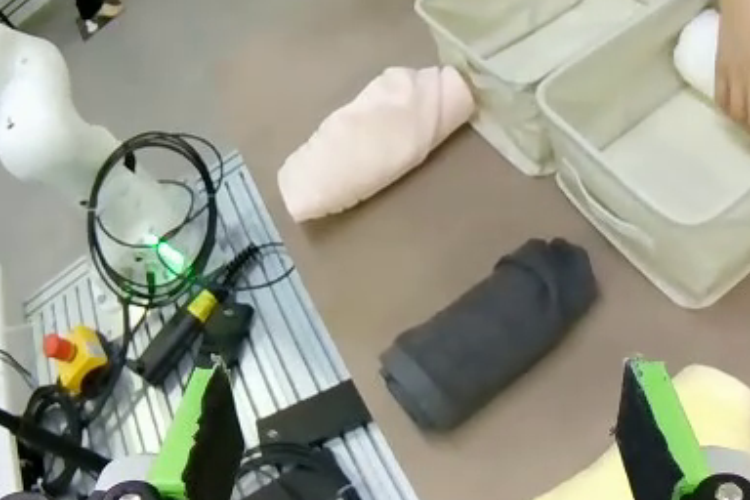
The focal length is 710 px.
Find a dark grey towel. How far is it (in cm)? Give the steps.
Pixel: (448, 364)
Edge pixels: (401, 402), (587, 254)
Size in pixels = sqrt((587 - 401)^2 + (402 - 254)^2) = 238 px
True size: about 20.9 cm
Depth = focal length * true size / size in pixels = 710 * 20.9 / 238 = 62.3 cm
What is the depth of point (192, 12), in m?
3.209
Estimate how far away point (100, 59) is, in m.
3.272
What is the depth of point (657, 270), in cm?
60.4
